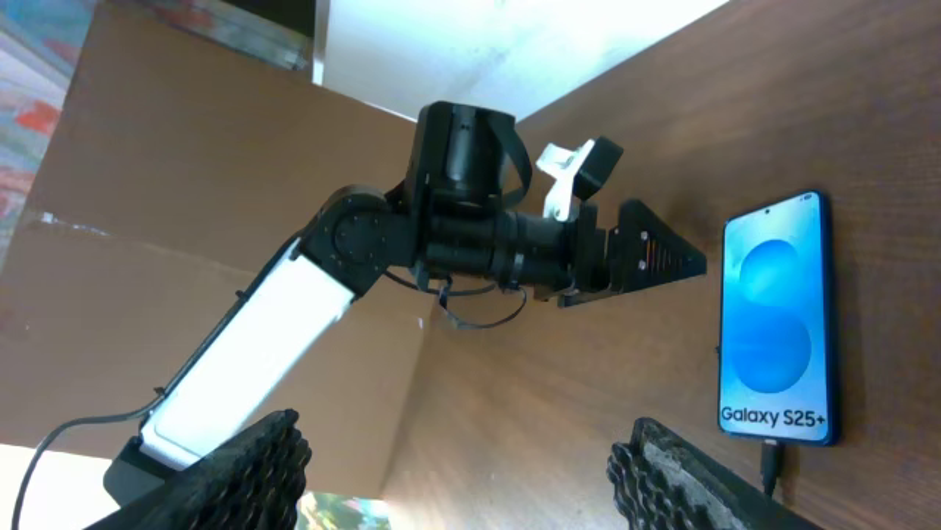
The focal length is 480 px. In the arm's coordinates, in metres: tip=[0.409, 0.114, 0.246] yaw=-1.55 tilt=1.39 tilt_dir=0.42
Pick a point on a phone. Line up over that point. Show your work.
Phone: at (775, 348)
Going straight down, the gripper lands: right of the picture
Offset right in the picture: about -0.065 m
Offset up in the picture: about 0.122 m
Picture right, in the arm's axes = (cos(yaw), sin(yaw)) = (cos(-1.55), sin(-1.55)) = (0.021, -1.000)
Picture up, in the arm's axes = (-sin(yaw), cos(yaw)) = (1.000, 0.021)
Move = offset right * picture right + offset up * picture up = -0.065 * (0.021, -1.000) + 0.122 * (1.000, 0.021) = (0.121, 0.068) m
New position = tip + move = (0.409, 0.114) + (0.121, 0.068) = (0.530, 0.182) m
Length of the move = sqrt(0.121^2 + 0.068^2) = 0.139 m
Lined up to begin with (within 0.02 m)? 0.139 >= 0.02, so no
